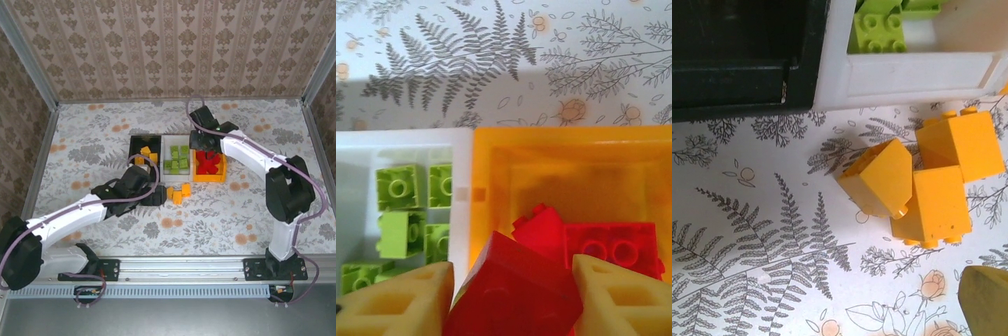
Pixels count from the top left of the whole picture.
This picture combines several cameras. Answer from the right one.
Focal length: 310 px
Question: How far is the white bin near column 916, row 72 beyond where the jaws currently end, along the gripper axis?
(A) 17 cm (B) 5 cm (C) 9 cm (D) 30 cm
Answer: C

Question: how much to nudge the hand left or right for the white bin near column 916, row 72
(A) left: 6 cm (B) right: 6 cm
Answer: B

